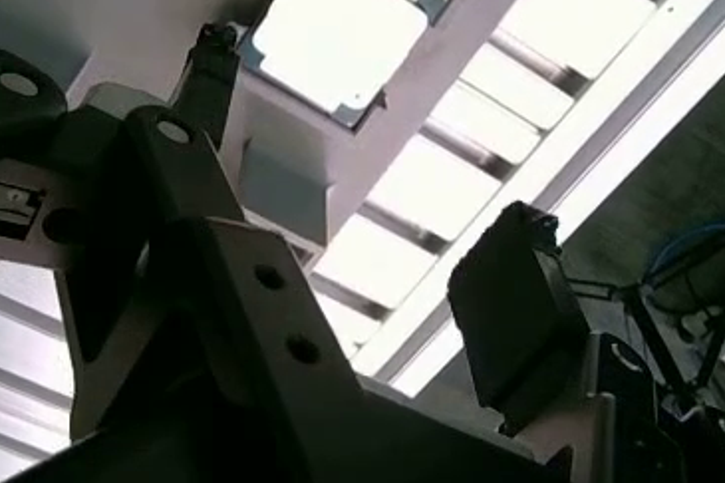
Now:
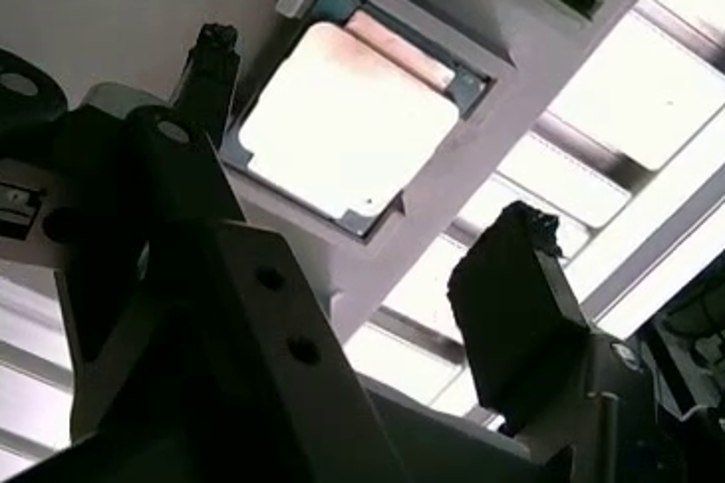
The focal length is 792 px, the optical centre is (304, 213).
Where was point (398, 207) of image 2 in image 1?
[381, 102]
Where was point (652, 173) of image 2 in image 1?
[590, 82]
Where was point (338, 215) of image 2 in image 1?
[332, 109]
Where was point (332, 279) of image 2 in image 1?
[327, 171]
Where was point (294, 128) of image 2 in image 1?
[297, 32]
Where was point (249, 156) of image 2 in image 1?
[260, 57]
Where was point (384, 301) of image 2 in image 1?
[370, 193]
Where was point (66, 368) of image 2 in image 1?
hidden
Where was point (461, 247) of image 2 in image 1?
[434, 146]
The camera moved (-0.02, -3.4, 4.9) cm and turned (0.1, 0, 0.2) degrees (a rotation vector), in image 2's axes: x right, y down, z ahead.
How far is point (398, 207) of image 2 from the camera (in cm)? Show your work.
Match in image 1: (381, 102)
Lens distortion: small
With the camera's turn undone = (381, 102) rotated by (-0.1, 0, -0.2) degrees = (381, 103)
Disparity in y = 103 - 207 = -104 px
Pixels from centre = 103 - 213 = -110 px
Depth = (focal length * move down - pixels from centre * move ahead) / disparity = (792 * (-3.4) - (-110) * 4.9) / (-104) = (-2692.8 - (-539)) / (-104) = -2153.8 / (-104) = 20.7 cm
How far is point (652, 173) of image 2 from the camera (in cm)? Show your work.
Match in image 1: (590, 82)
Lens distortion: small
With the camera's turn undone = (590, 82) rotated by (-0.1, 0, -0.2) degrees = (589, 82)
Disparity in y = 82 - 173 = -91 px
Pixels from centre = 82 - 213 = -131 px
Depth = (focal length * move down - pixels from centre * move ahead) / disparity = (792 * (-3.4) - (-131) * 4.9) / (-91) = (-2692.8 - (-641.9)) / (-91) = -2050.9 / (-91) = 22.5 cm
